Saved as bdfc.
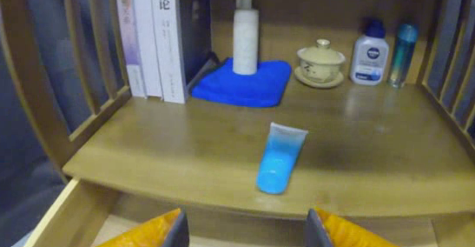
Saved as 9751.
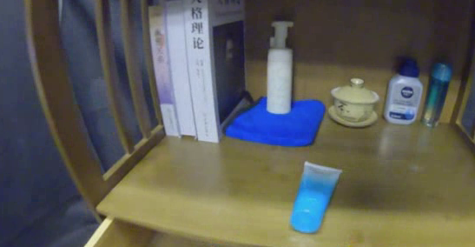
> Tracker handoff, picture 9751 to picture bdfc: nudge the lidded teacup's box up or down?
up
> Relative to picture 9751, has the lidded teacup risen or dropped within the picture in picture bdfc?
risen
